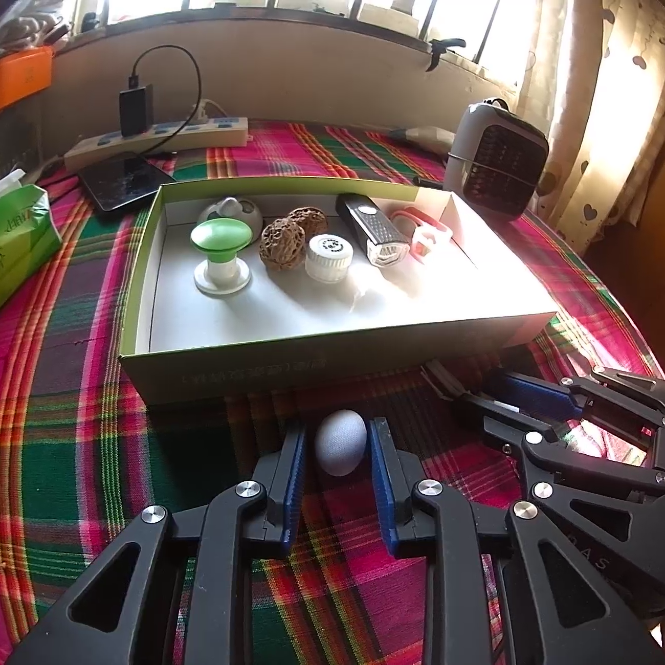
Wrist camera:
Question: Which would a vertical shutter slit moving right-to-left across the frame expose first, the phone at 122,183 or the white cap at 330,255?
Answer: the white cap

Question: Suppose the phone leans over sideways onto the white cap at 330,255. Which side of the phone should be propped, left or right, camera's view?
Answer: right

